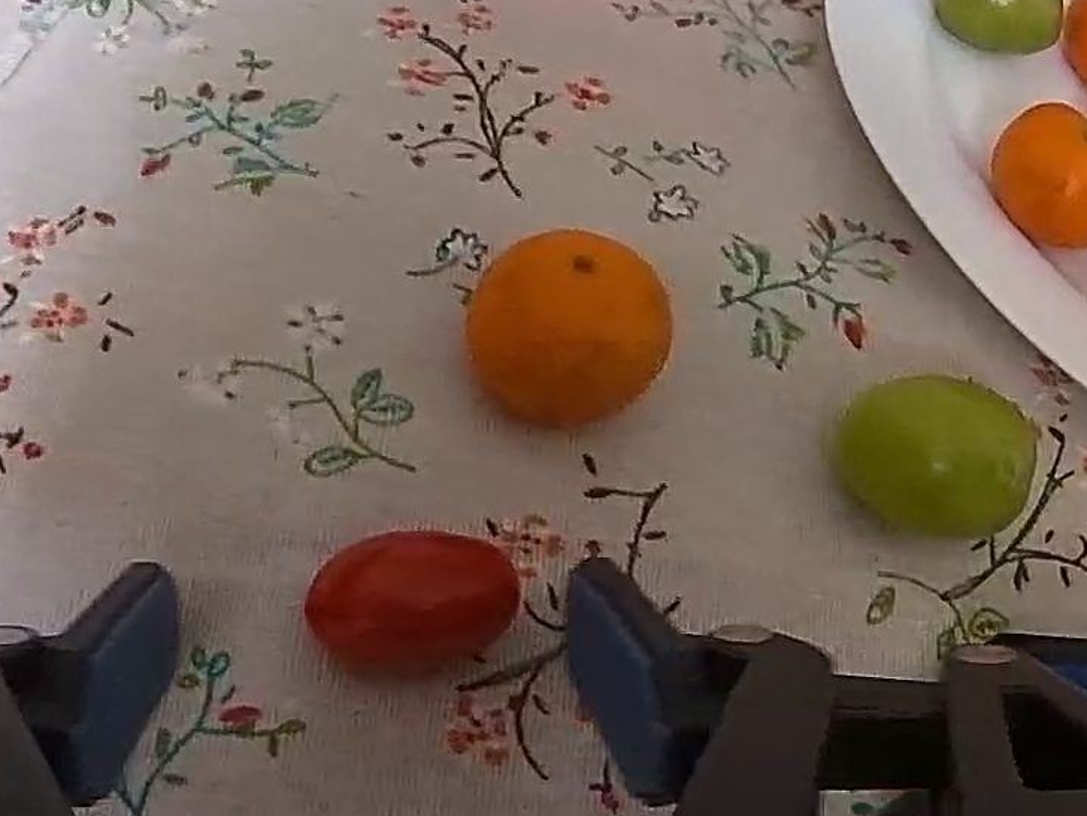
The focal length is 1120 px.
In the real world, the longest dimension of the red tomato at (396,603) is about 3 cm.
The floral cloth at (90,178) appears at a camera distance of 22 cm.
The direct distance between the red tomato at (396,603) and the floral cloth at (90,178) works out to 11 cm.
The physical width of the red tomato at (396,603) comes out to 2 cm.
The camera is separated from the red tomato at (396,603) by 15 cm.
